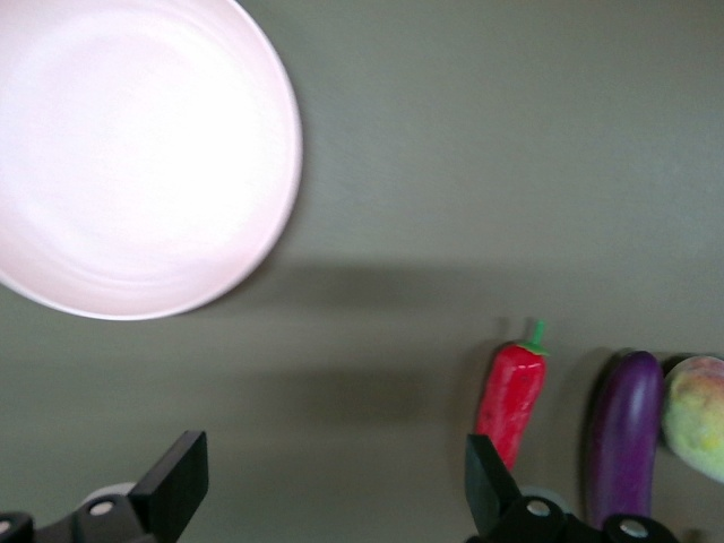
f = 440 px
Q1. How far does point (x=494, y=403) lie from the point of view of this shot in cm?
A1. 28.1 cm

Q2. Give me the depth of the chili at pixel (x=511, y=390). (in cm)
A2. 27.4 cm

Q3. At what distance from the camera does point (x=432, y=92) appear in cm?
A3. 27.1 cm

